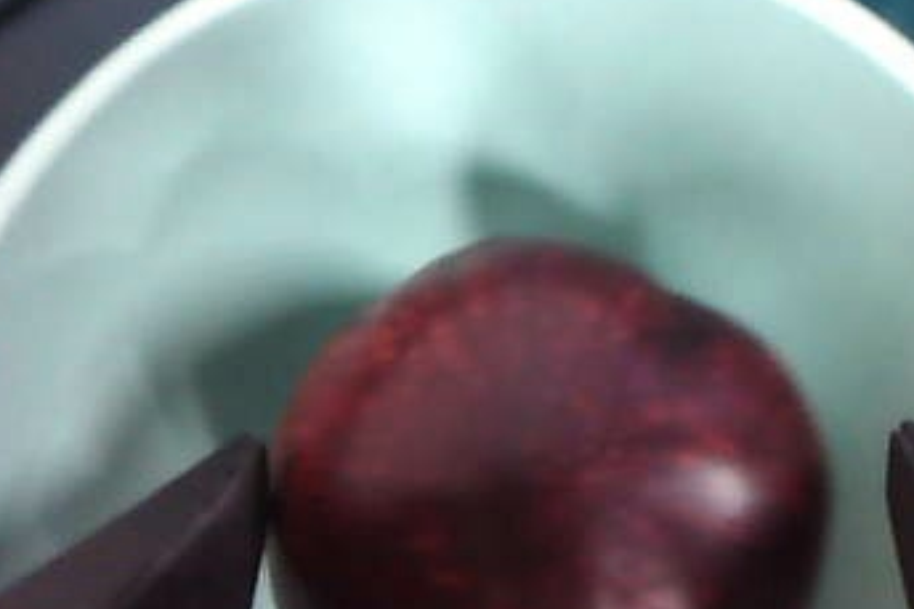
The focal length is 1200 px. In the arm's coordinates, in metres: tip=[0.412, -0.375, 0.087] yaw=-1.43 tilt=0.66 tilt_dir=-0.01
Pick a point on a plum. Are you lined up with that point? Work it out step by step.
Plum: pixel (551, 519)
Spot straight below the gripper: (593, 464)
Gap right in the picture ≈ -0.006 m
Gap up in the picture ≈ -0.005 m
Picture right, in the arm's axes = (cos(yaw), sin(yaw)) = (cos(-1.43), sin(-1.43)) = (0.140, -0.990)
Picture up, in the arm's axes = (-sin(yaw), cos(yaw)) = (0.990, 0.140)
Move = gap right · picture right + gap up · picture up = -0.006 · (0.140, -0.990) + (-0.005) · (0.990, 0.140) = (-0.006, 0.005) m
Target = tip + move = (0.412, -0.375) + (-0.006, 0.005) = (0.406, -0.370) m
Distance to move = √((-0.006)² + 0.005²) = 0.008 m
Lined up (within 0.02 m)? 0.008 < 0.02, so yes
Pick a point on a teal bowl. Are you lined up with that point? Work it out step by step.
Teal bowl: pixel (86, 224)
Spot straight below the gripper: (593, 464)
Gap right in the picture ≈ -0.053 m
Gap up in the picture ≈ 0.025 m
Picture right, in the arm's axes = (cos(yaw), sin(yaw)) = (cos(-1.43), sin(-1.43)) = (0.140, -0.990)
Picture up, in the arm's axes = (-sin(yaw), cos(yaw)) = (0.990, 0.140)
Move = gap right · picture right + gap up · picture up = -0.053 · (0.140, -0.990) + 0.025 · (0.990, 0.140) = (0.017, 0.056) m
Target = tip + move = (0.412, -0.375) + (0.017, 0.056) = (0.429, -0.319) m
Distance to move = √(0.017² + 0.056²) = 0.059 m
Lined up (within 0.02 m)? 0.059 ≥ 0.02, so no
